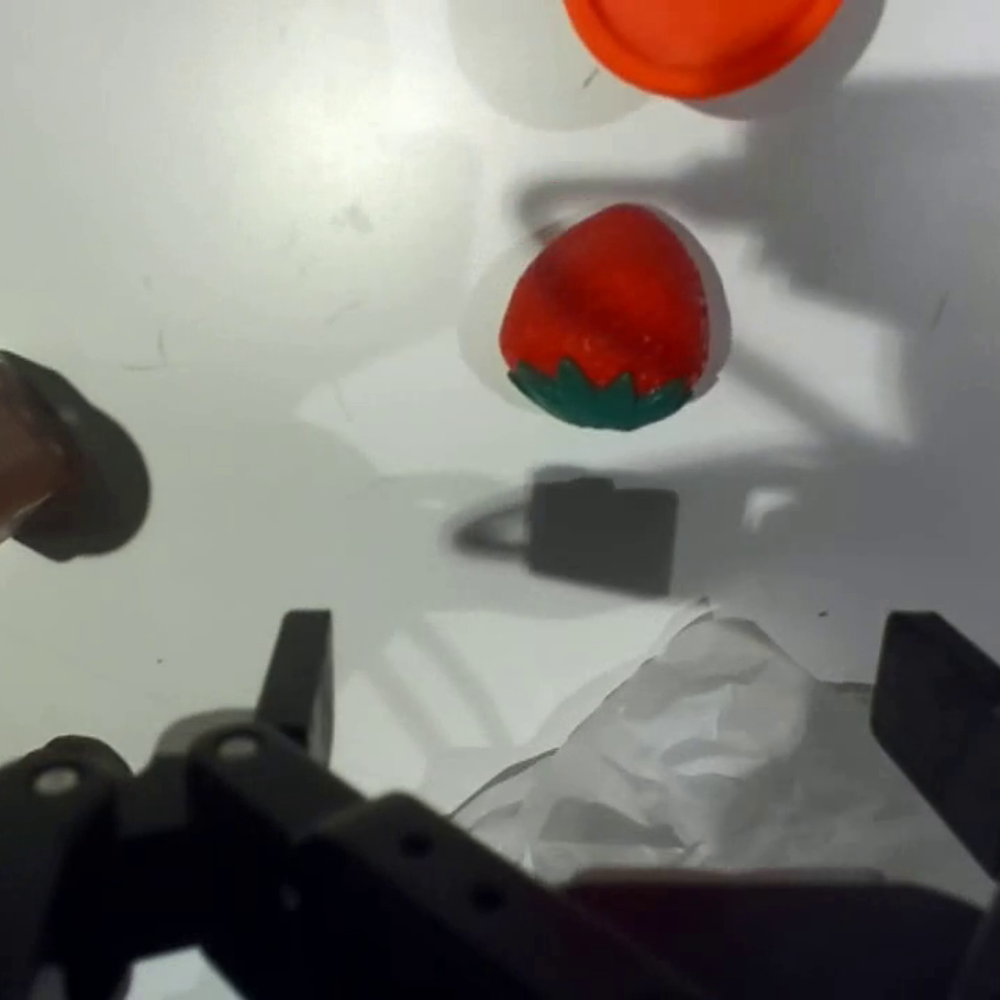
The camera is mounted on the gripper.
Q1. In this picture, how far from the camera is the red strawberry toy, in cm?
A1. 21.1cm

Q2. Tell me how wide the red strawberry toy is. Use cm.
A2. 4.6cm

